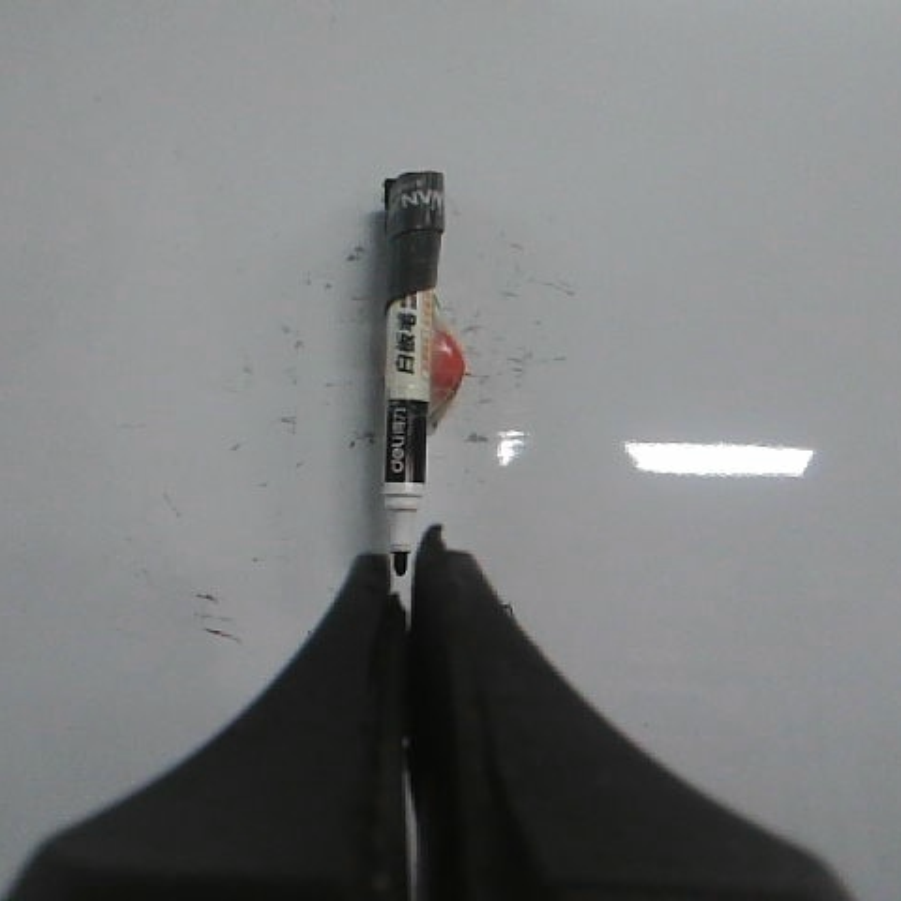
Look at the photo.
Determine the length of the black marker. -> 132 millimetres
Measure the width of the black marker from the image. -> 15 millimetres
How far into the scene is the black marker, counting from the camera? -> 314 millimetres
